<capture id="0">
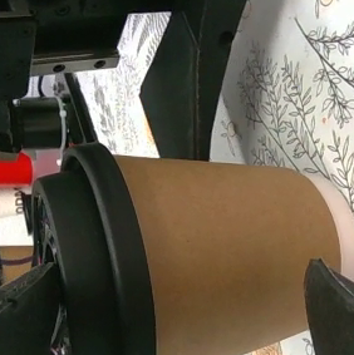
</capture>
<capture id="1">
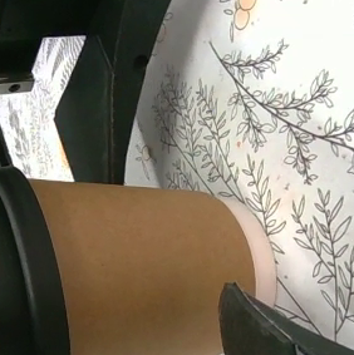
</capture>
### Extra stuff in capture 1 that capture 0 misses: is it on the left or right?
right

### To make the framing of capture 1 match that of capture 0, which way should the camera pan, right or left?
left

